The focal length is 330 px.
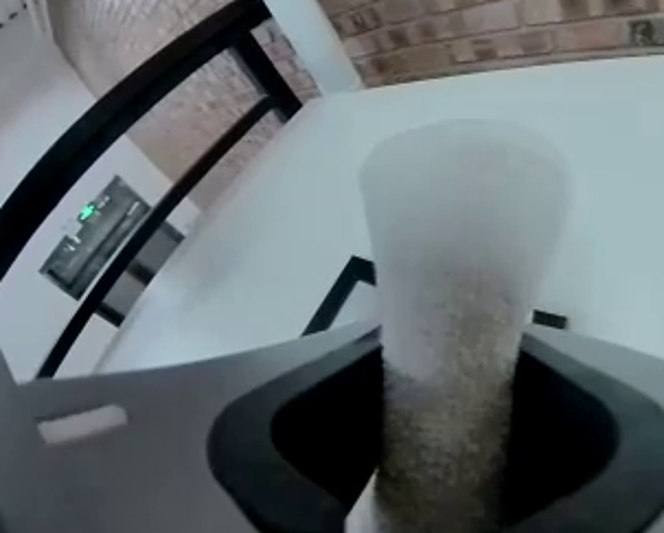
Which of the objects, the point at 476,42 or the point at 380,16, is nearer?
the point at 476,42

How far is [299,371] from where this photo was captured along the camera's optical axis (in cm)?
8.6

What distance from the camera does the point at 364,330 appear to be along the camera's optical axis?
0.351 feet

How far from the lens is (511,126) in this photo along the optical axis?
231mm

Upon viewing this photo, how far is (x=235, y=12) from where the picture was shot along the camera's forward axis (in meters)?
0.618

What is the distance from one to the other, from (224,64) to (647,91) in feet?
4.578

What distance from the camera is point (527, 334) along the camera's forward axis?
0.087 m

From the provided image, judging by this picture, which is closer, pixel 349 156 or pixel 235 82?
pixel 349 156

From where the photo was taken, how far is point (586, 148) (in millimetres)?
176

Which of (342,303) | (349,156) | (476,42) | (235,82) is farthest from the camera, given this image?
(235,82)

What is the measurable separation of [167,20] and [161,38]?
20.7 centimetres

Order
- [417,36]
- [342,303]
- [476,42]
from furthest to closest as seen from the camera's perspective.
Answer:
[417,36] > [476,42] > [342,303]

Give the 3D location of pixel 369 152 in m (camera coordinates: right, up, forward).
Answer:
(0.035, 0.118, 0.338)

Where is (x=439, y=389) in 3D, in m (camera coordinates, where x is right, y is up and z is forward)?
(0.026, -0.033, 0.087)

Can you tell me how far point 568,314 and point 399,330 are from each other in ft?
0.366

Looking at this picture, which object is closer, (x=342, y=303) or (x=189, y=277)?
(x=342, y=303)

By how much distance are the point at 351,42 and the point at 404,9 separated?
20.1 cm

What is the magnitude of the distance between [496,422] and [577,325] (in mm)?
94

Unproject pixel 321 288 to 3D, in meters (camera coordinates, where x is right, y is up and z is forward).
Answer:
(-0.008, -0.017, 0.268)

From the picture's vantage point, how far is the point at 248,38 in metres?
0.667

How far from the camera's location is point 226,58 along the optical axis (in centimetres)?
112.8

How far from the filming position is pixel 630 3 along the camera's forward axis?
0.240 m

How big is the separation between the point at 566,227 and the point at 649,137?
10.0 cm
